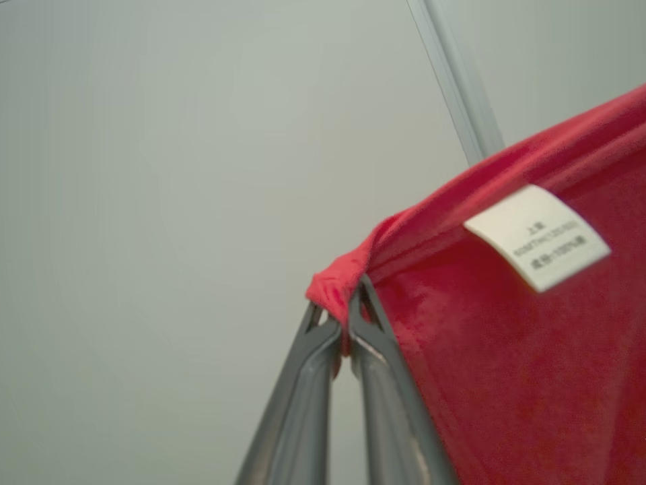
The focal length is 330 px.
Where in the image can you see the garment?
[592,378]

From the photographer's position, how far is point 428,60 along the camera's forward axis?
45.7 cm

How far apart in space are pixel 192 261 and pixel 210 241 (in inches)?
1.33

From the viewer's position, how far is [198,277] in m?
0.436

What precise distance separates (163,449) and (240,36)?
1.771 ft

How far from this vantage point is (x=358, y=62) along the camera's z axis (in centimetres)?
44.8

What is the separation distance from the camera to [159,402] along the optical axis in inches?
16.68

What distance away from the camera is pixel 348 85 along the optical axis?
448 millimetres

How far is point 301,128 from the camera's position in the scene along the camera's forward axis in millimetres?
445

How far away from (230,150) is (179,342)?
25.5 centimetres

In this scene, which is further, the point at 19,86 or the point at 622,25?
the point at 622,25

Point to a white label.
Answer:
(536, 236)

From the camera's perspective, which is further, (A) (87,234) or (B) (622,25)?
(B) (622,25)

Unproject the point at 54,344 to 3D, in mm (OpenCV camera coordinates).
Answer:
(-330, 125, 414)

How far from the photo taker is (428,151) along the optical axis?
0.463 meters

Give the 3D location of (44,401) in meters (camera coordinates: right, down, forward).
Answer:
(-0.343, 0.195, 0.409)

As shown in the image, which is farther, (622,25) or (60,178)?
(622,25)

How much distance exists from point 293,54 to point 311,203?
19.4cm

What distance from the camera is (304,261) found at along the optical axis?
0.450 m
